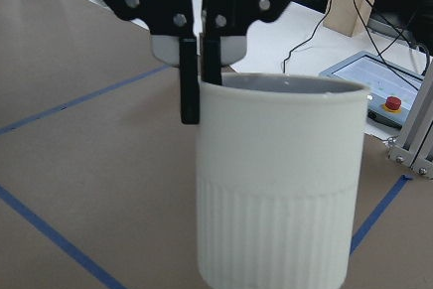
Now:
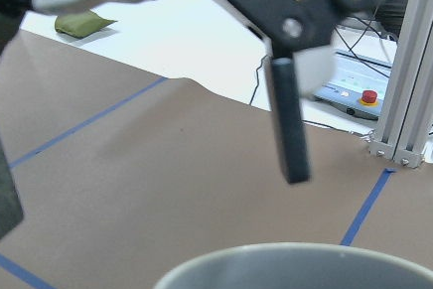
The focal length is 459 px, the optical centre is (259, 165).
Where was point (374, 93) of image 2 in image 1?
[399, 101]
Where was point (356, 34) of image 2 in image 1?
[386, 40]
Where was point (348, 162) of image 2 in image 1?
[366, 163]
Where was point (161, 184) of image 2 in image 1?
[181, 157]
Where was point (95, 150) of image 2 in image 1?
[120, 115]
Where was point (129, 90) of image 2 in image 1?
[159, 62]
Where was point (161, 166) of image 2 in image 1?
[183, 139]
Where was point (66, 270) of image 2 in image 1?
[80, 225]
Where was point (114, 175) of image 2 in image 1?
[136, 141]
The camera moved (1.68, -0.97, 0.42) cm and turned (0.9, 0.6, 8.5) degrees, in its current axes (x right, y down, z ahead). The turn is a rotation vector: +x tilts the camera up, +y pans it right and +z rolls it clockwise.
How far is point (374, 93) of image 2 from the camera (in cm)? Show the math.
Same point in image 1: (399, 101)
Lens distortion: small
Without the rotation = (399, 101) rotated by (-0.9, -0.6, -8.5) degrees = (383, 89)
Parallax in x = 383 − 374 = 9 px, too small to triangulate
Depth by eye ≈ 88.0 cm
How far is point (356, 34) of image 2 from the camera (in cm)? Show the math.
Same point in image 1: (386, 40)
Lens distortion: small
Without the rotation = (386, 40) rotated by (-0.9, -0.6, -8.5) degrees = (361, 31)
Parallax in x = 361 − 356 = 5 px, too small to triangulate
Depth by eye ≈ 127.1 cm
